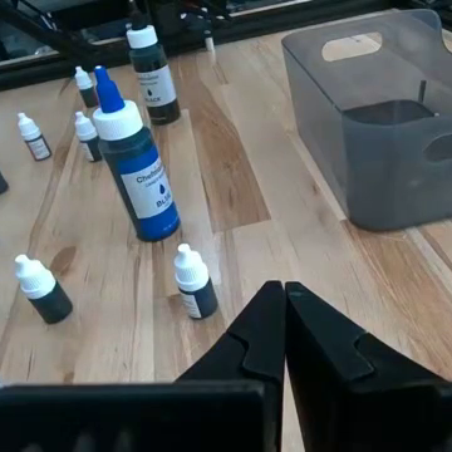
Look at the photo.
Physically, the blue-capped bottle is about 117mm in length.
The physical width of the blue-capped bottle comes out to 32mm.
